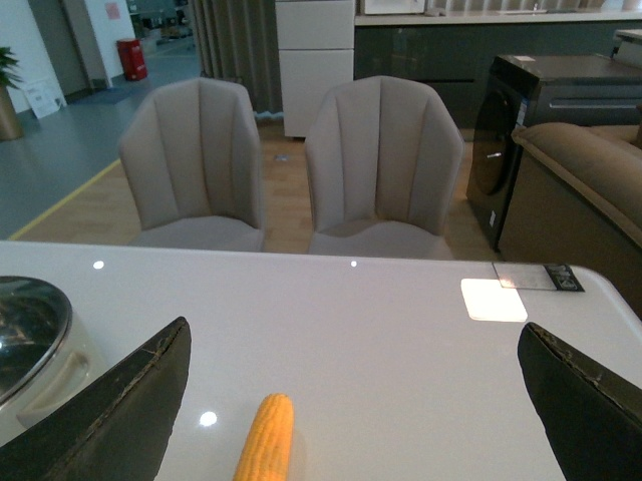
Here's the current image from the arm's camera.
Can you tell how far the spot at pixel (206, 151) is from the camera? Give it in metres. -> Roughly 1.310m from the viewpoint.
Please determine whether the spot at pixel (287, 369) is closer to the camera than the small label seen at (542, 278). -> Yes.
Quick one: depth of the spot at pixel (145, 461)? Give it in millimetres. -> 80mm from the camera.
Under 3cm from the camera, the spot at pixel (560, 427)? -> No.
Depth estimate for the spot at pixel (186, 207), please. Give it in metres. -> It's 1.428m away.
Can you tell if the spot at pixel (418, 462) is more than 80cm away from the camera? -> No.
